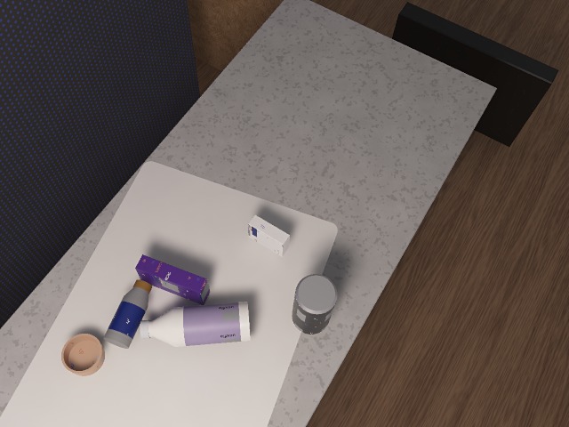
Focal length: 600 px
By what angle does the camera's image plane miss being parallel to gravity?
roughly 63°

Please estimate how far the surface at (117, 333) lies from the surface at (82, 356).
roughly 79 mm

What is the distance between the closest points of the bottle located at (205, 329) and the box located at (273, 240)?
roughly 114 mm

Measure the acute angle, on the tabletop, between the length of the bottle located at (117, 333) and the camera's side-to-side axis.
roughly 71°

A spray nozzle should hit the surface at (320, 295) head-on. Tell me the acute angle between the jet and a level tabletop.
roughly 90°

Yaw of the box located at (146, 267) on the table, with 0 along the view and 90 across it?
roughly 73°

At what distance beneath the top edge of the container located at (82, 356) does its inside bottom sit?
roughly 24 mm

